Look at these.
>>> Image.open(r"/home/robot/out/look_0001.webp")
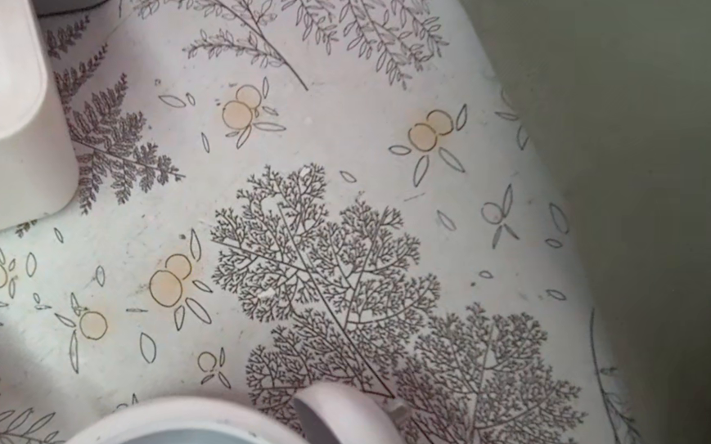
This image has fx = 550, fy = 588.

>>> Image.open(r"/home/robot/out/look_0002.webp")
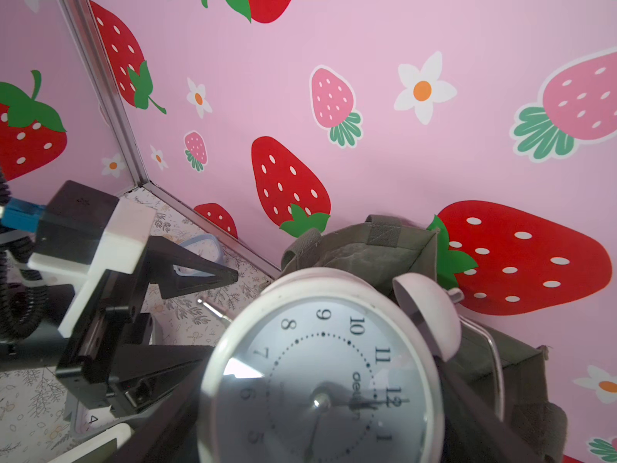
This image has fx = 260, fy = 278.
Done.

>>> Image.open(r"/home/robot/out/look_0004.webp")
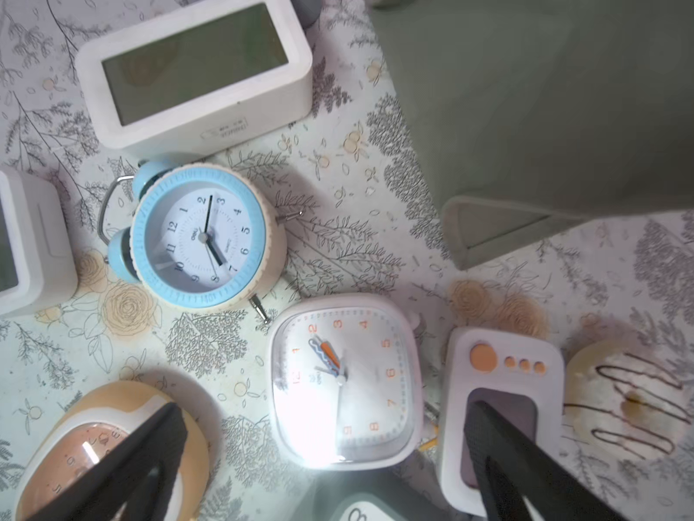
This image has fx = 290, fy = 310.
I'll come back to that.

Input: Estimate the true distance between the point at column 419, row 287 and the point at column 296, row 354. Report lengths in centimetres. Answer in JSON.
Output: {"value_cm": 10.3}
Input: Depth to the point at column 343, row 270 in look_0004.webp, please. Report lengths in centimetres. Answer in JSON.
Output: {"value_cm": 22.0}
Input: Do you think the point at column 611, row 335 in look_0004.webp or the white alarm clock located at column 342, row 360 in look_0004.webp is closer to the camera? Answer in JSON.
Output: {"value": "white alarm clock located at column 342, row 360 in look_0004.webp"}
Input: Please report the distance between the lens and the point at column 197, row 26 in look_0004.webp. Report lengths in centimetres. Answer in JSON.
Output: {"value_cm": 17.6}
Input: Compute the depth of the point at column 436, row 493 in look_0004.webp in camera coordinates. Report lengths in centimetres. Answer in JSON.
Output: {"value_cm": 21.4}
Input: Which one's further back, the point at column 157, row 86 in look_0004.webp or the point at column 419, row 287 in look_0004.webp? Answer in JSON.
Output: {"value": "point at column 419, row 287 in look_0004.webp"}
